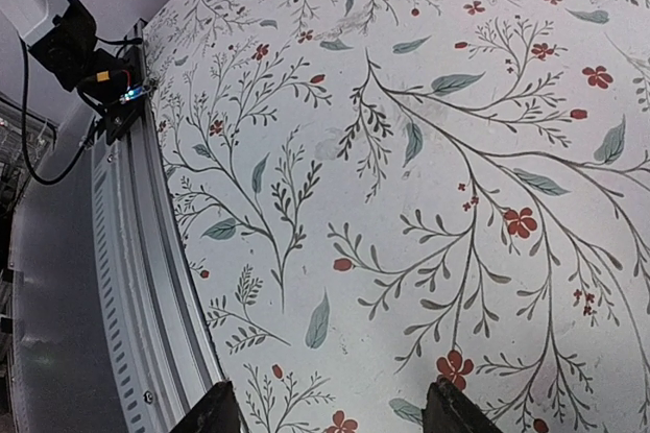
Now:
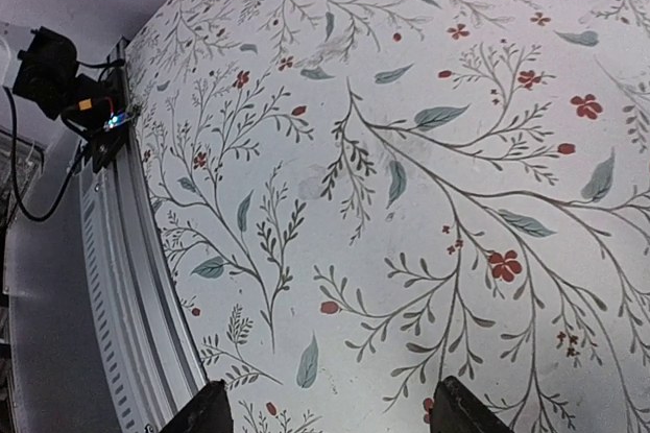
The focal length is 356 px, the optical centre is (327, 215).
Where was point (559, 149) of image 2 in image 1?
[572, 114]
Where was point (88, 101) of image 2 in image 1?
[105, 73]
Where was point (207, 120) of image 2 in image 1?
[224, 90]
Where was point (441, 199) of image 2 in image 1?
[457, 159]
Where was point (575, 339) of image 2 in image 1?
[591, 297]
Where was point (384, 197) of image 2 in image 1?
[400, 157]
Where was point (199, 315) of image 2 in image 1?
[208, 277]
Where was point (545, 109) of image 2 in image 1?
[557, 77]
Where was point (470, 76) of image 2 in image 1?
[485, 47]
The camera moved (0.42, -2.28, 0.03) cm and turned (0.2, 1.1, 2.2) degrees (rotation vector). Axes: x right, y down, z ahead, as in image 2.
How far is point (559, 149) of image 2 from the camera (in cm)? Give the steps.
Match in image 1: (572, 114)
Lens distortion: too large to triangulate
Estimated depth ≈ 14.8 cm
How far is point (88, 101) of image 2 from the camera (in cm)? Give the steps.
Match in image 1: (105, 73)
Lens distortion: too large to triangulate
Estimated depth ≈ 35.4 cm
